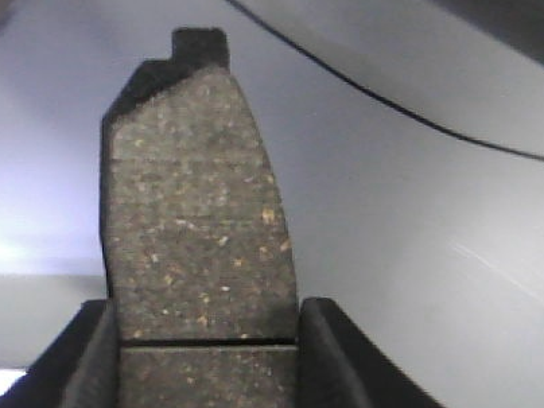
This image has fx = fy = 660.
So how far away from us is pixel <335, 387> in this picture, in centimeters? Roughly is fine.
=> 10 cm
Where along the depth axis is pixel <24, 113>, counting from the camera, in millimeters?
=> 1019 mm
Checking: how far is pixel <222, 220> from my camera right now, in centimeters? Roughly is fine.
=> 11 cm
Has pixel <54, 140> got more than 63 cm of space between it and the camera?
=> Yep
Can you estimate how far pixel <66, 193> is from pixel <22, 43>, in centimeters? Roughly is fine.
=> 25 cm
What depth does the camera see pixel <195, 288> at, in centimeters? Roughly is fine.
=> 11 cm
